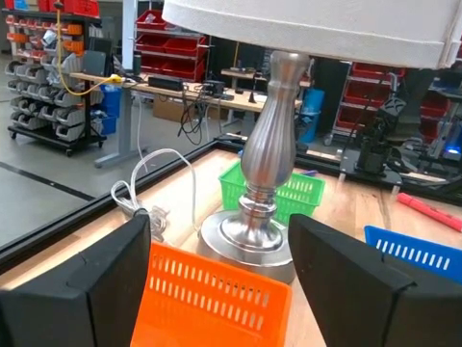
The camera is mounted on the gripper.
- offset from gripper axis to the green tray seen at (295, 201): Right 13 cm, down 13 cm.
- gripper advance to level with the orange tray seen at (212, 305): 14 cm.
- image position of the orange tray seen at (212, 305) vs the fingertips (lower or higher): Lower.
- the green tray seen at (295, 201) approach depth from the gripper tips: 30 cm.
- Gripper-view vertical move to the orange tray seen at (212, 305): Down.
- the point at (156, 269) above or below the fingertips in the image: Below.
